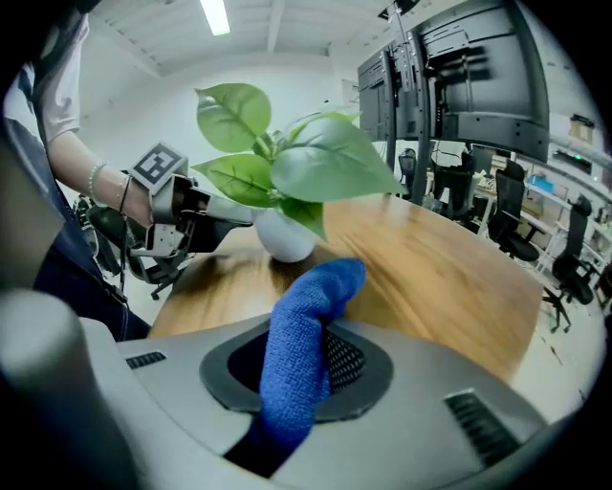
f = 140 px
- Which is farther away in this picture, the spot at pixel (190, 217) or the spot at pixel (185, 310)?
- The spot at pixel (190, 217)
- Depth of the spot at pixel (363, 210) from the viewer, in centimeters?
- 36.9 cm
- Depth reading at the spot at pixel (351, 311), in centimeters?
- 13.1 cm
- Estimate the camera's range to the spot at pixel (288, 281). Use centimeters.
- 17.2 cm
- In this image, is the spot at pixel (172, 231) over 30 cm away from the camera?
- No
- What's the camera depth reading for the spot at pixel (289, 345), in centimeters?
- 6.6 cm
